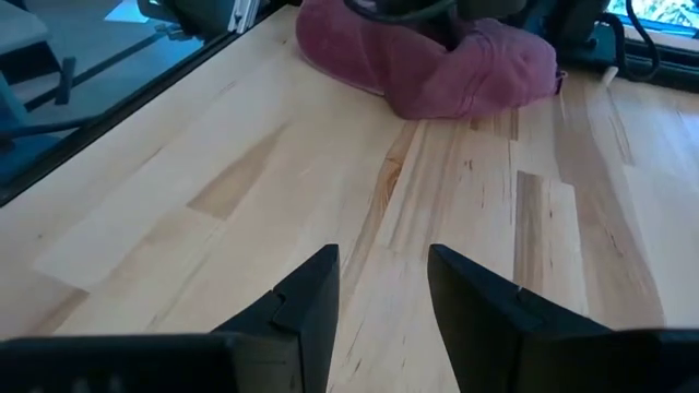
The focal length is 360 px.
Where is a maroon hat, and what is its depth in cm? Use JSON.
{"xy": [484, 78], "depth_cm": 29.8}
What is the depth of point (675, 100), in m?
0.383
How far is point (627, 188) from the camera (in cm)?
28.2
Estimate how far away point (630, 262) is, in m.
0.232
